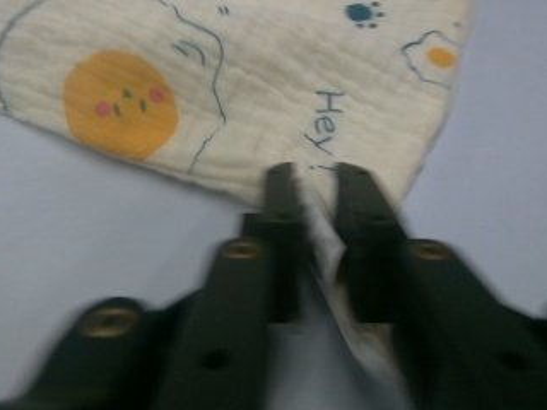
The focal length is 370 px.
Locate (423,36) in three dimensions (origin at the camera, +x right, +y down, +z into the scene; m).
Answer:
(0.056, -0.062, 0.134)

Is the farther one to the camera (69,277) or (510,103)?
(510,103)

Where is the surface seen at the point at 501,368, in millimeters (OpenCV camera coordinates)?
(31, 22, 48)

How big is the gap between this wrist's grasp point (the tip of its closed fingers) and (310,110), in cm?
3.1

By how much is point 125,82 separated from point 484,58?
0.441 ft

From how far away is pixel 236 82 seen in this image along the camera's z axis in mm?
109

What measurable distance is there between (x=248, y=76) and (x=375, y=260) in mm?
66

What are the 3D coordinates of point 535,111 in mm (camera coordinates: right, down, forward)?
(99, -35, 134)

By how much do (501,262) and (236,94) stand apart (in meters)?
0.10

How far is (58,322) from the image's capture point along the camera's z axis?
10.3 cm

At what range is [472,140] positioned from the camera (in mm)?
128

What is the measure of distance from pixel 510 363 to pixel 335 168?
0.06 meters

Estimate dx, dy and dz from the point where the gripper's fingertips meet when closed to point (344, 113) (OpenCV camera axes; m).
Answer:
(0.007, -0.030, 0.002)

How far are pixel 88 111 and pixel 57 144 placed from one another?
0.03 m

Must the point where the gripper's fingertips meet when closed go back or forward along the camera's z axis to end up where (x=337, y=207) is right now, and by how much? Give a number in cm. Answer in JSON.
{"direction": "back", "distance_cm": 1.9}

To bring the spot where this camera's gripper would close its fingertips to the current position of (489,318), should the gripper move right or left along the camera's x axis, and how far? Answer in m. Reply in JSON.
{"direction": "right", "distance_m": 0.019}

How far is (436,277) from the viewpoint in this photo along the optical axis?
0.212ft

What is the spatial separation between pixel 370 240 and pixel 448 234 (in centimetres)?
5.1

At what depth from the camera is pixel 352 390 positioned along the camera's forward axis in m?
0.09

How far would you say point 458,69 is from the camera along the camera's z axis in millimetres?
140

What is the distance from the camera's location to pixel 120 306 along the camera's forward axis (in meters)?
0.07

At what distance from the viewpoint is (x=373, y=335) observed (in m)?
0.08

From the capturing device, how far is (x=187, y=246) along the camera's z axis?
11.2 cm

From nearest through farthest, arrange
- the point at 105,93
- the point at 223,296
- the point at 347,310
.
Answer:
1. the point at 223,296
2. the point at 347,310
3. the point at 105,93

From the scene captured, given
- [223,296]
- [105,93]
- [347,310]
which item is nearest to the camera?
[223,296]

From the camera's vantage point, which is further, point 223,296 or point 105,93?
point 105,93

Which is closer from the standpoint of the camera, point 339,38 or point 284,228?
point 284,228
